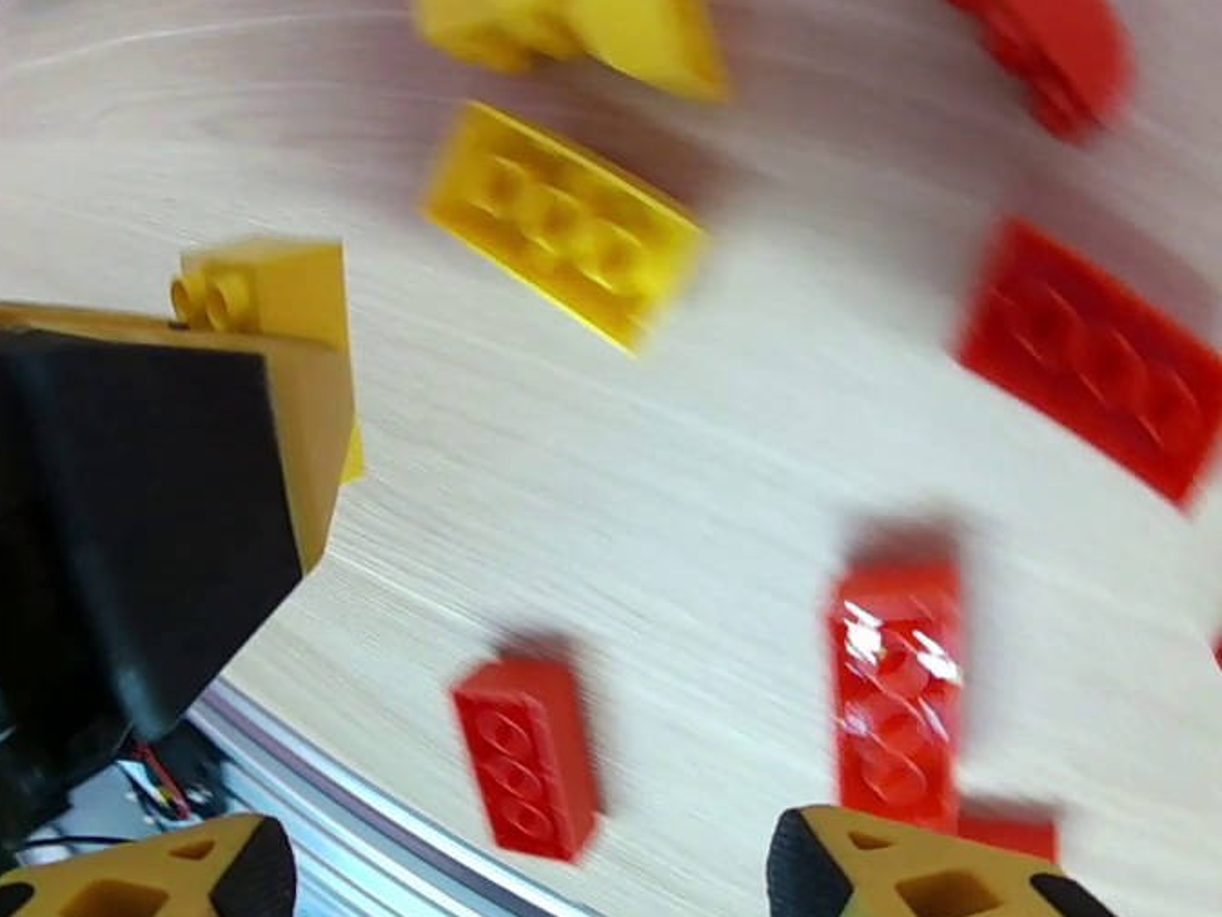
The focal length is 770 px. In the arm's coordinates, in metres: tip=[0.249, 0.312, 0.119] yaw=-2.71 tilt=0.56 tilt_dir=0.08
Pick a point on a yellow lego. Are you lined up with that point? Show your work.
Yellow lego: at (552, 213)
Spot straight below the gripper: (758, 565)
Gap right in the image ~ -0.046 m
Gap up in the image ~ 0.082 m
Image right, in the arm's axes = (cos(yaw), sin(yaw)) = (cos(-2.71), sin(-2.71)) = (-0.908, -0.418)
Image up, in the arm's axes = (-sin(yaw), cos(yaw)) = (0.418, -0.908)
Move = gap right * image right + gap up * image up = -0.046 * (-0.908, -0.418) + 0.082 * (0.418, -0.908) = (0.076, -0.055) m
Goal = tip + move = (0.249, 0.312) + (0.076, -0.055) = (0.325, 0.257) m
Distance to move = sqrt(0.076**2 + (-0.055)**2) = 0.094 m
Lined up (within 0.02 m)? 0.094 >= 0.02, so no
